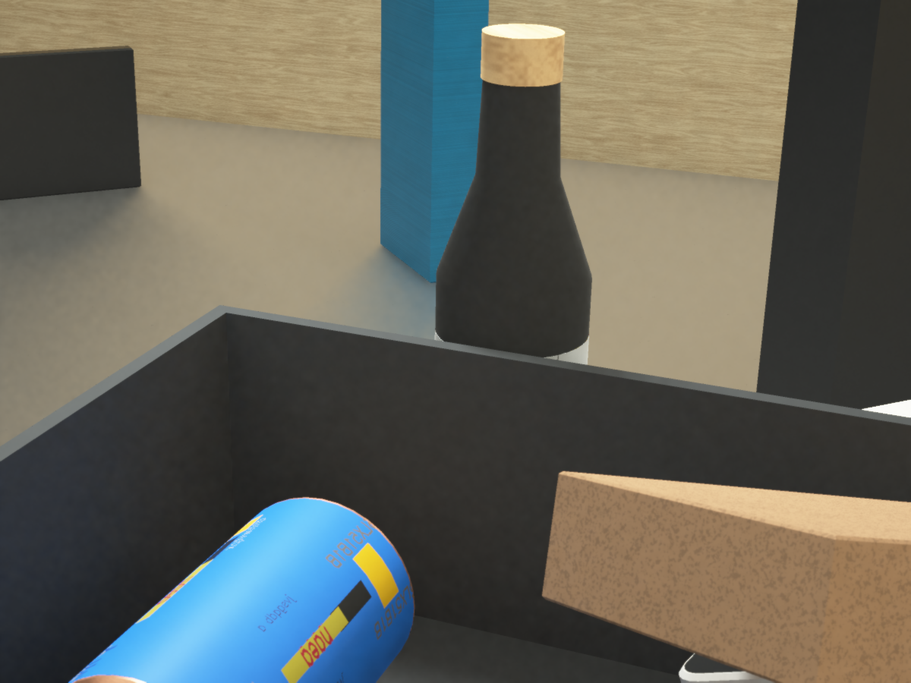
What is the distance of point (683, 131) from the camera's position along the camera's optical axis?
385.6 centimetres

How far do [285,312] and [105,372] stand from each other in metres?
0.42

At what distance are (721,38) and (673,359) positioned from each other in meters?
1.35

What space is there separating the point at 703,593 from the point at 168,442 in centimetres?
26.6

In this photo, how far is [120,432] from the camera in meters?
0.52

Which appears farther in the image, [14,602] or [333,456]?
[333,456]

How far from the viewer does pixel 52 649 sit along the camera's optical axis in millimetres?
499

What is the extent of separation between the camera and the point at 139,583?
21.53 inches

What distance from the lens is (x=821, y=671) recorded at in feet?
1.02

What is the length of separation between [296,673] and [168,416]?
159 mm

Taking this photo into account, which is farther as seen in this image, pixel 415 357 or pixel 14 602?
pixel 415 357

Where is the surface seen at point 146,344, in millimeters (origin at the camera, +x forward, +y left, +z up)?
(2701, 560, -6)

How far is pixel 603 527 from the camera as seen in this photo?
0.38 meters

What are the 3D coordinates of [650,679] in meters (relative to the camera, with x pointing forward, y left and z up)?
(0.558, -0.073, -0.127)

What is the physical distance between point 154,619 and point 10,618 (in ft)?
0.26

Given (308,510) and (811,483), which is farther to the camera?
(811,483)

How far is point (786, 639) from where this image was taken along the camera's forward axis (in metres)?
0.32

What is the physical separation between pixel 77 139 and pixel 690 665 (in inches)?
129.79

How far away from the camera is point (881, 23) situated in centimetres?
177.3

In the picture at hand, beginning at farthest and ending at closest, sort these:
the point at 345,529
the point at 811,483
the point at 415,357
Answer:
1. the point at 415,357
2. the point at 811,483
3. the point at 345,529

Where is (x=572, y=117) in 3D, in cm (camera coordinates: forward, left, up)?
(393.8, -30.8, 59.4)

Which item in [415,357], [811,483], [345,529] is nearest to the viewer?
[345,529]

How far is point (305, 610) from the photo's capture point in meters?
0.43
